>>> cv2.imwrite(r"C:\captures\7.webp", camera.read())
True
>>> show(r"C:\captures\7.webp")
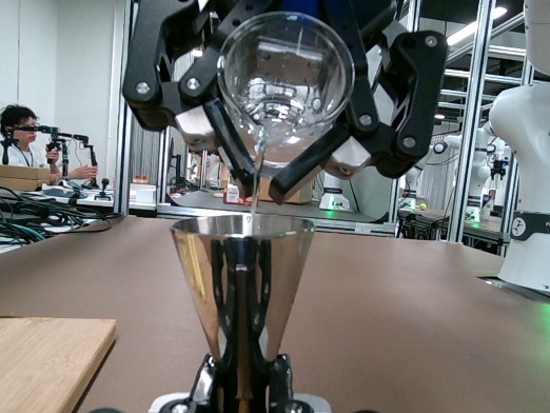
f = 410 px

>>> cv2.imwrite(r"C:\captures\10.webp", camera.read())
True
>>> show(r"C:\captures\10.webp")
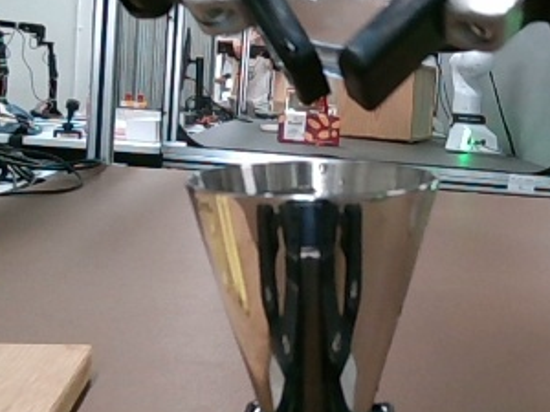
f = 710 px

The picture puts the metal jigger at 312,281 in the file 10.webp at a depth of 4 inches.
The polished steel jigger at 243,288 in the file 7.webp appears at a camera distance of 4 inches.
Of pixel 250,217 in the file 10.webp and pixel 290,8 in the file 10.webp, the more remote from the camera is pixel 290,8 in the file 10.webp.
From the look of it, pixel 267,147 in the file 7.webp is 8 inches from the camera.
